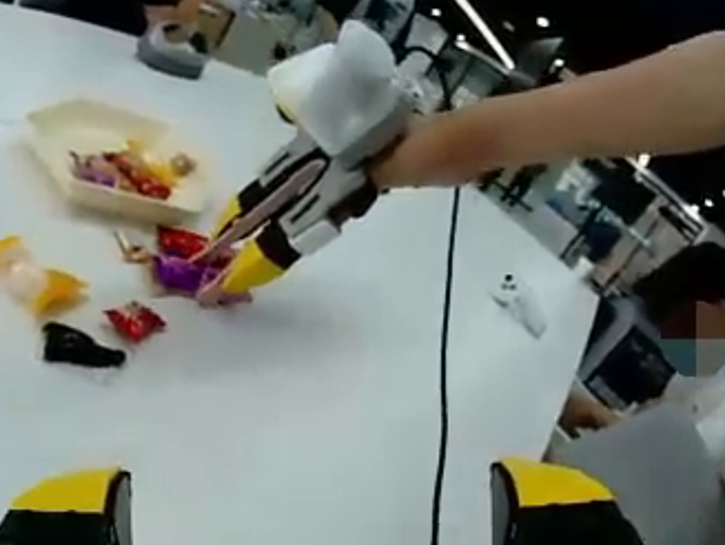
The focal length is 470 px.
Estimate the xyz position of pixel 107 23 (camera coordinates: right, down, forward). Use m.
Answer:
(-0.617, -0.622, 0.921)

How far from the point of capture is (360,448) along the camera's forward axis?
0.32 meters

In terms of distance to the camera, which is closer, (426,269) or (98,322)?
(98,322)

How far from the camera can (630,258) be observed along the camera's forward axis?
4557mm

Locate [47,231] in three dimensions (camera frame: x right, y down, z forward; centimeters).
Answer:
(-23.5, -2.9, 29.5)

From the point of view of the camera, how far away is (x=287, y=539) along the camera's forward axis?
227mm

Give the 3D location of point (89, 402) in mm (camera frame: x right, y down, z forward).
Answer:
(-147, 73, 219)

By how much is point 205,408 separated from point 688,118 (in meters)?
0.36

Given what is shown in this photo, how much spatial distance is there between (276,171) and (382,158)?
0.284 feet

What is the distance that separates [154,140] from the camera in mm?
497

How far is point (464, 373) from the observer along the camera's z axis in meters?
0.51

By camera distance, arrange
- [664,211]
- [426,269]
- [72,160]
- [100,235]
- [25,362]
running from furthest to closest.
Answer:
[664,211], [426,269], [72,160], [100,235], [25,362]

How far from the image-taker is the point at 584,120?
0.917 ft

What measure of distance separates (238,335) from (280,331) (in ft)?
0.15

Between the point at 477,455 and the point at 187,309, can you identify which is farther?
the point at 477,455

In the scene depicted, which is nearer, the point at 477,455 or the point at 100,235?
the point at 100,235

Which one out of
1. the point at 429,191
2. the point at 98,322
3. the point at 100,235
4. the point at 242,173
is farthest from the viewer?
the point at 429,191

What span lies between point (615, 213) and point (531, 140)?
4.43 metres

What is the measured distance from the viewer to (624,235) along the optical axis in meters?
4.37

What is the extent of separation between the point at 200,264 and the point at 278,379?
10.9 cm

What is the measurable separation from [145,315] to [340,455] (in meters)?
0.16

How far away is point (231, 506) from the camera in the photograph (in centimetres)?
22.5

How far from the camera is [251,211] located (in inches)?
13.71
